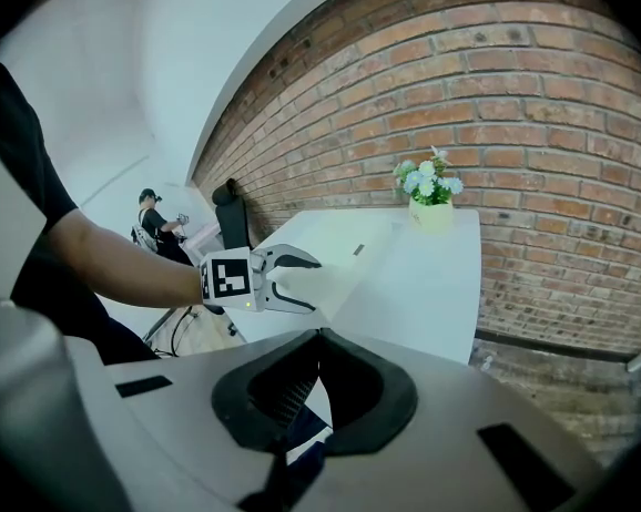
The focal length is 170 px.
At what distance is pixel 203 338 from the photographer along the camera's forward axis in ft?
4.950

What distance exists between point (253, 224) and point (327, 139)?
1.211 meters

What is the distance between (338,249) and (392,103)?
18.00 inches

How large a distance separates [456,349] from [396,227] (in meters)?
0.366

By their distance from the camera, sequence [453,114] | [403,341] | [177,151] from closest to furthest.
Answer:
[403,341] → [453,114] → [177,151]

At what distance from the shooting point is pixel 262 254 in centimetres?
27.0

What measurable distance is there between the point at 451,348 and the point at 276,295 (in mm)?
292

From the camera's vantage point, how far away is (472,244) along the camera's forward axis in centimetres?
31.5

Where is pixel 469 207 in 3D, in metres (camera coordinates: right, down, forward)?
(0.452, -0.142, 0.401)

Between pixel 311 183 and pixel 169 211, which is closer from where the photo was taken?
pixel 311 183

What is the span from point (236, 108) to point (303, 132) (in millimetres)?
473

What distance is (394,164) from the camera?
46.9 cm

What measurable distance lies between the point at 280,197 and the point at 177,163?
158.8 centimetres

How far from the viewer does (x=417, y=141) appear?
0.379m

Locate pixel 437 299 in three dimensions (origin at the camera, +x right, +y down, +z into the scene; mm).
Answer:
(214, 82, 270)

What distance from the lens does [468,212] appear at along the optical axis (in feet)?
1.300

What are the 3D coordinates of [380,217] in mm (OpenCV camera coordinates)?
(211, -132, 559)

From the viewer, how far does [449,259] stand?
1.042 feet

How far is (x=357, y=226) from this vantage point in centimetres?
57.4

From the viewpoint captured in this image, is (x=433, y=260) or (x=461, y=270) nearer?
(x=461, y=270)

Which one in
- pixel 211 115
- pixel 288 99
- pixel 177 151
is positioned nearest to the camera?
pixel 288 99

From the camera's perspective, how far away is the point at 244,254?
0.757ft
